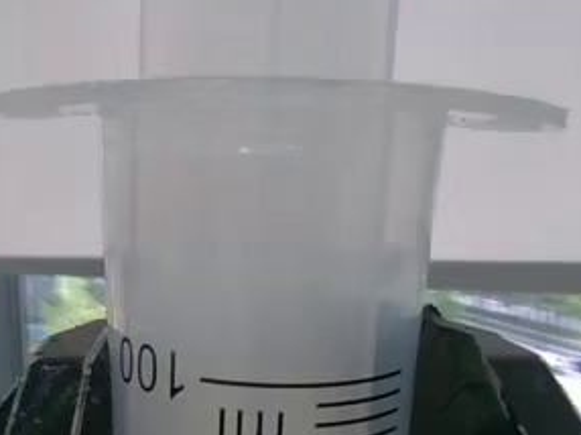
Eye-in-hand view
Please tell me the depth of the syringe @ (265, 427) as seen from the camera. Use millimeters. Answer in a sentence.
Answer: The syringe @ (265, 427) appears at a camera distance of 78 mm.
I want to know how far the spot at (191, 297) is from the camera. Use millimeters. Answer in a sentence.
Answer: The camera's distance to the spot at (191, 297) comes out to 79 mm.
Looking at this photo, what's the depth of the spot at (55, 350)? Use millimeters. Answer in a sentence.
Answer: The distance between the lens and the spot at (55, 350) is 84 mm.
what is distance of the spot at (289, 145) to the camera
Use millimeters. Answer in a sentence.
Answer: The camera's distance to the spot at (289, 145) comes out to 77 mm.
